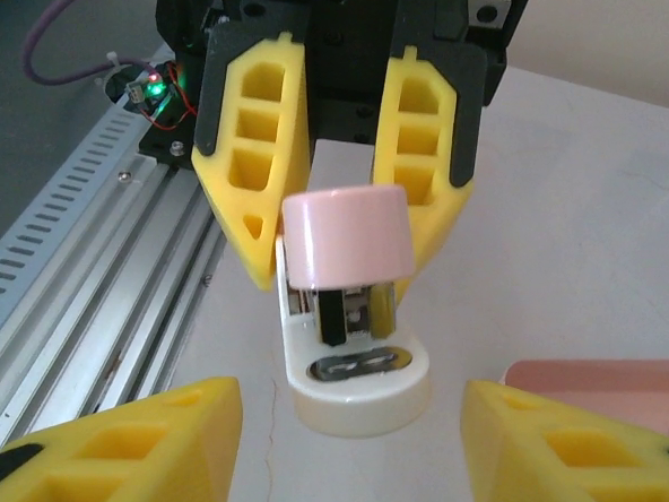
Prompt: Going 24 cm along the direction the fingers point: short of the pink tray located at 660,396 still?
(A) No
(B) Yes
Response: A

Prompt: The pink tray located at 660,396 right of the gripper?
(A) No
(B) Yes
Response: B

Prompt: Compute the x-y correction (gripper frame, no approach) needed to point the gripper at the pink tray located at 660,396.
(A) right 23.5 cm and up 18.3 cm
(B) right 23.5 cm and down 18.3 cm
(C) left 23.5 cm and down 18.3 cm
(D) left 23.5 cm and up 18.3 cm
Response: B

